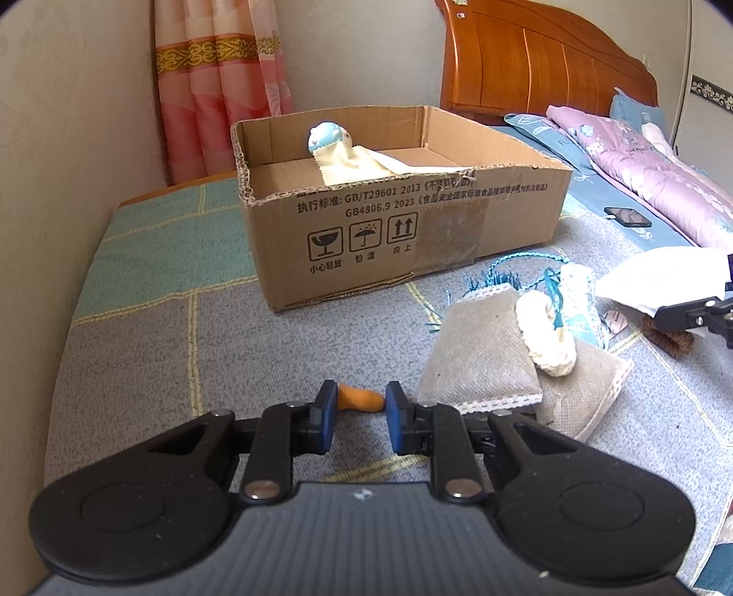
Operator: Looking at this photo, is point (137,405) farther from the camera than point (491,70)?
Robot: no
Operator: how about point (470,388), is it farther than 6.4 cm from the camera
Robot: yes
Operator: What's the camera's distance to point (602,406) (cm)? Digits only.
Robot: 12.7
